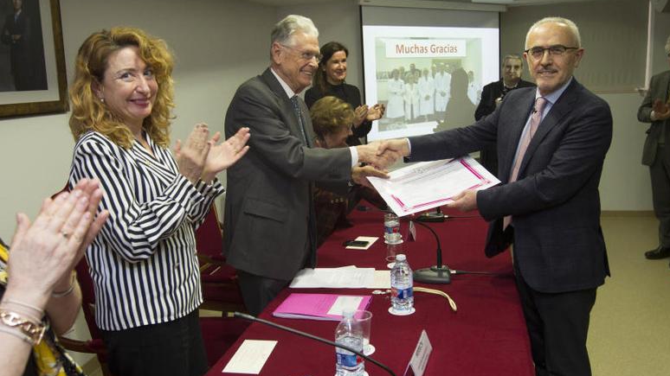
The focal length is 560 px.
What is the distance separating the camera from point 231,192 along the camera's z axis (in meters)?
2.33

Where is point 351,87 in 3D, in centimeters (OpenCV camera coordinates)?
(14, -83, 462)

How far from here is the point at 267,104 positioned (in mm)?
2239

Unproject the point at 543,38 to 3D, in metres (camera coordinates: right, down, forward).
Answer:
(0.77, -0.55, 2.08)

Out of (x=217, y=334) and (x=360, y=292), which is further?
(x=217, y=334)

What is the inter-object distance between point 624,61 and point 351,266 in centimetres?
566

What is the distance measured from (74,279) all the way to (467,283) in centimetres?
142

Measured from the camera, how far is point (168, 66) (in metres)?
1.83

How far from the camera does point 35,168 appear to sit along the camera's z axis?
108 inches

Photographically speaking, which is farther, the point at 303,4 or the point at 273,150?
the point at 303,4

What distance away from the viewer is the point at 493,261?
94.6 inches

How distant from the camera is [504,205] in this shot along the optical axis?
202cm

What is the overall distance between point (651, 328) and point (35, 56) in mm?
3987

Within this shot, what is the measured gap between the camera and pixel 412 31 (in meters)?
5.99

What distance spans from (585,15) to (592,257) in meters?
5.53

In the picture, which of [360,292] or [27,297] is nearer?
[27,297]

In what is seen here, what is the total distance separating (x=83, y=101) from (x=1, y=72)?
119 centimetres

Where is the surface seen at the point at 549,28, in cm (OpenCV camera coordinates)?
(79, -59, 208)

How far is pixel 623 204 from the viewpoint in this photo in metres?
6.62

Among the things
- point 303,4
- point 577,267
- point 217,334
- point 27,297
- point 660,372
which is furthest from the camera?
point 303,4

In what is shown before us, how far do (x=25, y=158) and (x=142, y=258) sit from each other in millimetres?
1530

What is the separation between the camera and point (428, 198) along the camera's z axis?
2.04m

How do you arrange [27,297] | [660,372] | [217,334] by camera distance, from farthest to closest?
1. [660,372]
2. [217,334]
3. [27,297]
